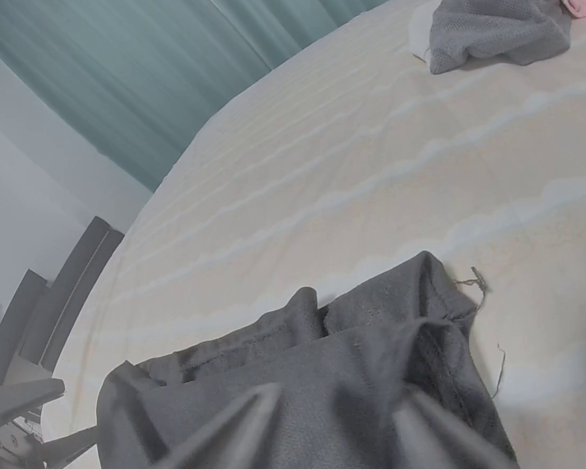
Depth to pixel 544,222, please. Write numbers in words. Ninety-six millimetres.
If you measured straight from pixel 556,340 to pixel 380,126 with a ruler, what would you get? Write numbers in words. Two hundred seventeen millimetres.
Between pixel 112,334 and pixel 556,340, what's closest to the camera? Pixel 556,340.
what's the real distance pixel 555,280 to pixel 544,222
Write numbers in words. Thirty millimetres.
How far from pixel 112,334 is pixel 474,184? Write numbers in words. Five hundred five millimetres.
